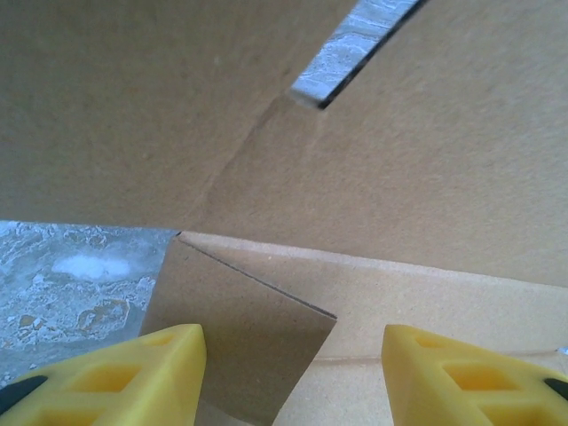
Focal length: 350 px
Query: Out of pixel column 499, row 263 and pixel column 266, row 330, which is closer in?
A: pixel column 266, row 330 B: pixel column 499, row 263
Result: A
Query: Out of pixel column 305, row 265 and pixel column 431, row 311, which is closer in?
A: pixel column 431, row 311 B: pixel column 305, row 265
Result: B
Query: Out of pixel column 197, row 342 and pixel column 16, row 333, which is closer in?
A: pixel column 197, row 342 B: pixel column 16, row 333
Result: A
